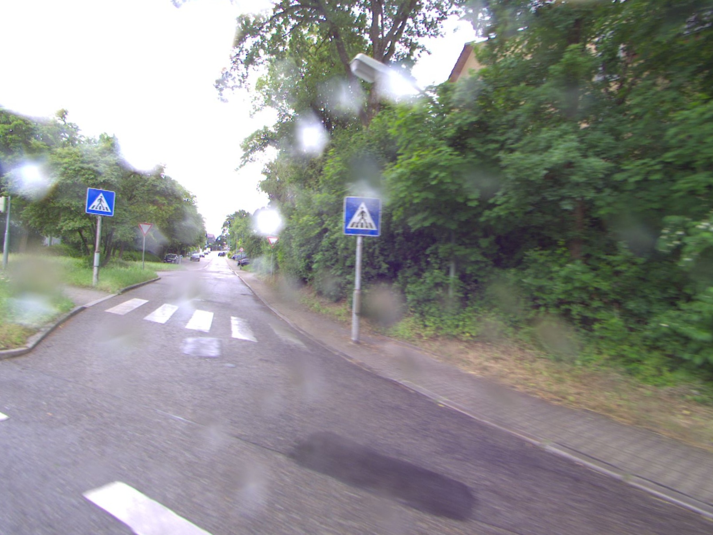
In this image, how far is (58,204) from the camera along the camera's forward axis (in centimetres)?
1619

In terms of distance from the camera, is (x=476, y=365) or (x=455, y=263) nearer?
(x=476, y=365)

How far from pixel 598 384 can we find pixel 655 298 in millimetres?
1748

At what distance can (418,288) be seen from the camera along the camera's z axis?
1078cm

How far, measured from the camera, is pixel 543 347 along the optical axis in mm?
8235

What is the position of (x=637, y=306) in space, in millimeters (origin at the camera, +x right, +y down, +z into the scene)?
(4594, 621, 7433)

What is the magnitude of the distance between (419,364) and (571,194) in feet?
12.4

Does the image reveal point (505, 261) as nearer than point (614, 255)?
No

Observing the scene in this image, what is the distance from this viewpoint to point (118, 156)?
57.5ft

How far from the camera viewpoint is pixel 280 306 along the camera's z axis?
55.3 ft

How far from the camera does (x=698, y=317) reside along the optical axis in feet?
19.7

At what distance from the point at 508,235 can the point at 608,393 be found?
4.66 meters

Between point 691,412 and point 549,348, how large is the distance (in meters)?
2.20

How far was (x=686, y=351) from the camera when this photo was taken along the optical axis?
21.4 ft

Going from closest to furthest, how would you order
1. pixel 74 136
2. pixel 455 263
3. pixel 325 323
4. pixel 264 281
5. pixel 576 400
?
pixel 576 400
pixel 455 263
pixel 325 323
pixel 264 281
pixel 74 136

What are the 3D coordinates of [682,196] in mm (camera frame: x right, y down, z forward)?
(4545, -950, 6395)

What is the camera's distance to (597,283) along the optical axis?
7.88 m

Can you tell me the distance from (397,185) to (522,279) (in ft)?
9.87

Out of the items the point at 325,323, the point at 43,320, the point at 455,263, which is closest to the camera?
the point at 43,320

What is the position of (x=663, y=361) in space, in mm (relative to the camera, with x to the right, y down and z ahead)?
(4628, 1371, 6845)

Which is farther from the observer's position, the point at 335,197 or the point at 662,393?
the point at 335,197

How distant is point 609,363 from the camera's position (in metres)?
7.29

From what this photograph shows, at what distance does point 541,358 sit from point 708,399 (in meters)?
2.40
